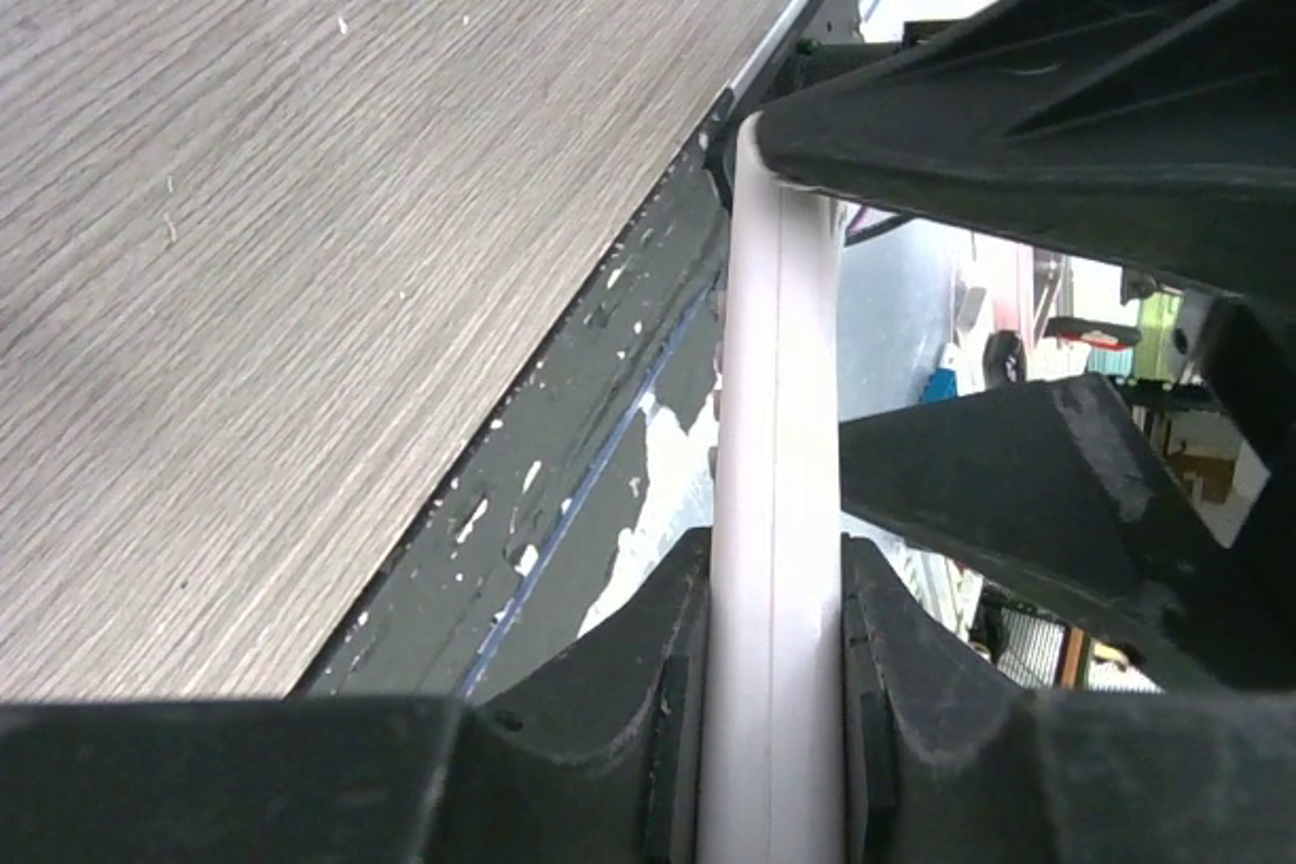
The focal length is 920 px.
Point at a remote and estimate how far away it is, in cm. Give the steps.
Pixel: (776, 553)
Edge pixels: (714, 526), (839, 526)
Span in pixels = 839 - 714 = 125 px
Physical span ≈ 1.6 cm
Distance from the camera = focal length * physical span / span in pixels = 920 * 1.6 / 125 = 11.8 cm
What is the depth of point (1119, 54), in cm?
13.5
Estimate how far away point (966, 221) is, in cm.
12.6
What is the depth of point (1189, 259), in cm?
11.3
